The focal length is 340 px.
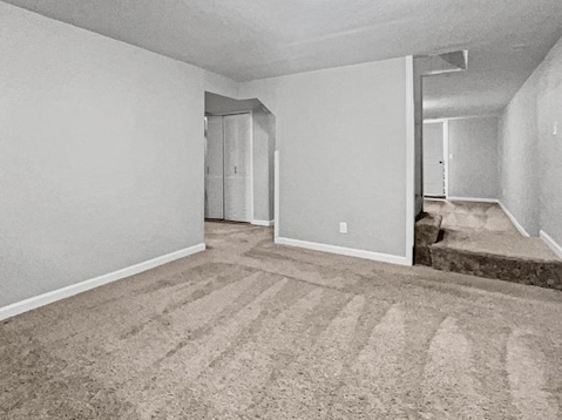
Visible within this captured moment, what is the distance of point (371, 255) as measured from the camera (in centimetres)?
400

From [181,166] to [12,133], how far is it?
5.74 feet

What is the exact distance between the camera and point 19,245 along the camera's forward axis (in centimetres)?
232

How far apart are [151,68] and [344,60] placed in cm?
207

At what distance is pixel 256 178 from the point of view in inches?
243

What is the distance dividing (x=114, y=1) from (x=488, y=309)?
3497mm

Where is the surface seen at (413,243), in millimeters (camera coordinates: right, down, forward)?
(1414, 354, 3806)

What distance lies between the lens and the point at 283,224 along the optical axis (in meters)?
4.58

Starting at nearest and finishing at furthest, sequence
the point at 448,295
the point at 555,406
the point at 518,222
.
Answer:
the point at 555,406 < the point at 448,295 < the point at 518,222

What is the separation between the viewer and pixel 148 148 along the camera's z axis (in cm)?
337

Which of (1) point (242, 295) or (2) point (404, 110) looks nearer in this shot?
(1) point (242, 295)

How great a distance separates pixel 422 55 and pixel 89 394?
4.09 metres

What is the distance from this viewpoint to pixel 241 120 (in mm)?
6088

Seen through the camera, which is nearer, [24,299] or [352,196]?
[24,299]

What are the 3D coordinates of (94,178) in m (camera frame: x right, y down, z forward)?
(-1.66, -0.28, 2.85)

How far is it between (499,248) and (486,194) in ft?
21.5

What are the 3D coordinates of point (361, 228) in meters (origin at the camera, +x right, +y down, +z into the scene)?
(0.93, 0.20, 4.05)

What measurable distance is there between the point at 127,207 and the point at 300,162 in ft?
7.17

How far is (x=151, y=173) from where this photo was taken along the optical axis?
3439mm

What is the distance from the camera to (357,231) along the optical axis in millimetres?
4081

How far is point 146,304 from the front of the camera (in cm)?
258

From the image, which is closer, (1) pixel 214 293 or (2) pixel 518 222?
(1) pixel 214 293

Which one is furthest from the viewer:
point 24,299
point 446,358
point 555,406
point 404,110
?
point 404,110
